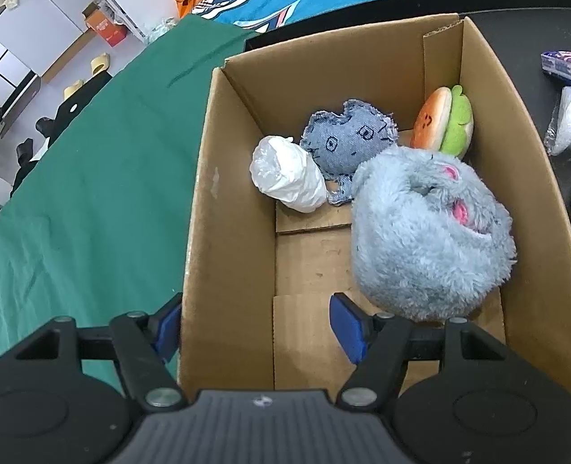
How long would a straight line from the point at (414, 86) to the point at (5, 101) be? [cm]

320.4 centimetres.

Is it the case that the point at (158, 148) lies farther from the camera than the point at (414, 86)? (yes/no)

Yes.

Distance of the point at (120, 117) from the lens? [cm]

38.1 centimetres.

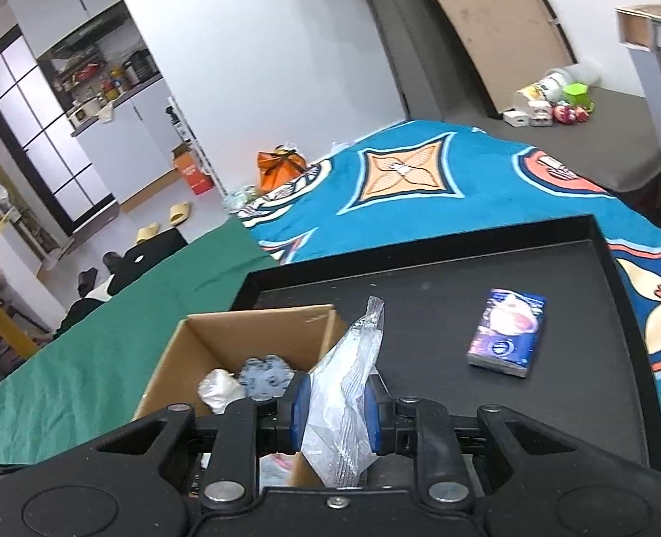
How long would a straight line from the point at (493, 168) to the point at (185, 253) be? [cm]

50.3 centimetres.

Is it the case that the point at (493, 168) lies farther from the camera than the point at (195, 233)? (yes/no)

No.

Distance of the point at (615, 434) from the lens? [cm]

19.2 centimetres.

